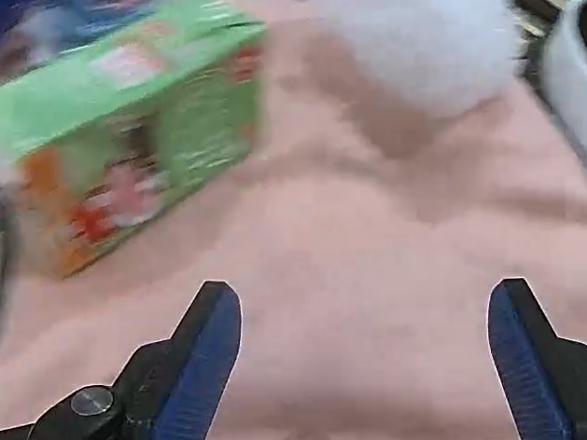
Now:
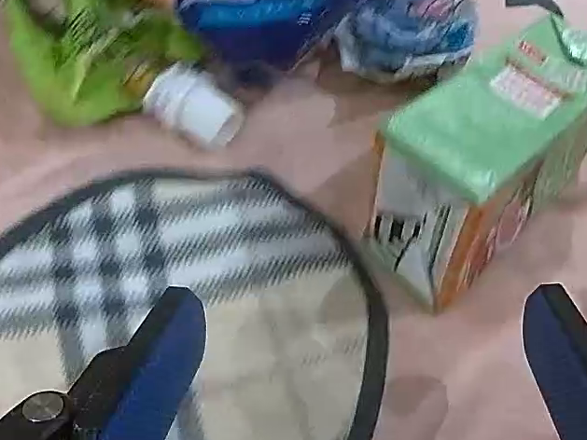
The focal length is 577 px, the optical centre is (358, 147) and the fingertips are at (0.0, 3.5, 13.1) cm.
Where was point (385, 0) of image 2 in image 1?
out of view
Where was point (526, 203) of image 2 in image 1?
[156, 174]
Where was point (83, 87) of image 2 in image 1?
out of view
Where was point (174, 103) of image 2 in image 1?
out of view
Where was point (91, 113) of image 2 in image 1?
out of view
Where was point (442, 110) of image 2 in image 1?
[22, 87]
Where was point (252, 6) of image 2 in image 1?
out of view
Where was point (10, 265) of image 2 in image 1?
out of view
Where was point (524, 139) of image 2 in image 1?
[88, 108]
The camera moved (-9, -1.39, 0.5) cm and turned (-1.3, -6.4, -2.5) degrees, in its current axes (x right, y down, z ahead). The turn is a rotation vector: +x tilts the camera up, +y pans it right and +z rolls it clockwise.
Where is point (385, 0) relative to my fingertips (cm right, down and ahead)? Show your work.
Match in image 1: out of view, so can't triangulate
Estimated depth ≈ 18.8 cm
Right of the camera = (x − centre x) × depth ÷ focal length = (385 − 358) × 18.8 ÷ 577 = 0.9 cm
Down from the camera = (y − centre y) × depth ÷ focal length = (0 − 147) × 18.8 ÷ 577 = -4.8 cm
Offset = (right, down, depth) − fingertips = (0.9, -4.8, 18.8) − (0.0, 3.5, 13.1) = (0.9, -8.3, 5.7) cm
Between the fingers? no
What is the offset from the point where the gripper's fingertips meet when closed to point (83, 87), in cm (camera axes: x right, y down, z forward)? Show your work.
Match in image 1: out of view, so can't triangulate
Estimated depth ≈ 15.4 cm
Right of the camera ≈ -8.0 cm
Down from the camera ≈ -1.8 cm
Offset = (right, down, depth) − fingertips = (-8.0, -1.8, 15.4) − (0.0, 3.5, 13.1) = (-8.0, -5.3, 2.3) cm
Between the fingers? no
